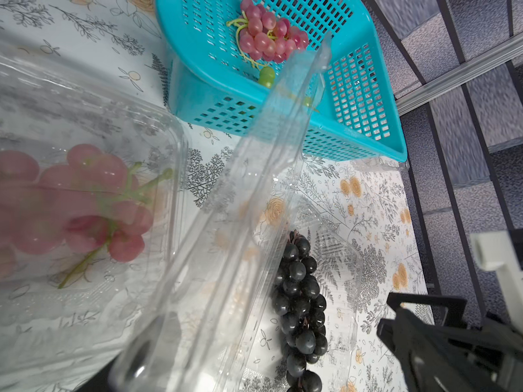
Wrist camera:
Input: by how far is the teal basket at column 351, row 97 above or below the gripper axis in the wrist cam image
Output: up: 5.6 centimeters
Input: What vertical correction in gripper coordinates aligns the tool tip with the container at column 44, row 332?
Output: down: 3.5 centimeters
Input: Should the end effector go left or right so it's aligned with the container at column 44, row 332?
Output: left
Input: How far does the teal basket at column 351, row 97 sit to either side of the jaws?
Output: right: 12.2 centimeters
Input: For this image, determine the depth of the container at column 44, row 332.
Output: 12.6 centimeters
